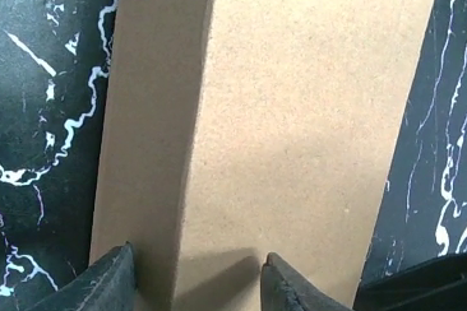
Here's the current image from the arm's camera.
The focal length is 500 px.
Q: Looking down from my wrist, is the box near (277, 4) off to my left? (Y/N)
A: N.
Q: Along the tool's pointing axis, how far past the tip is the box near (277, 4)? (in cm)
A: 3.3 cm.
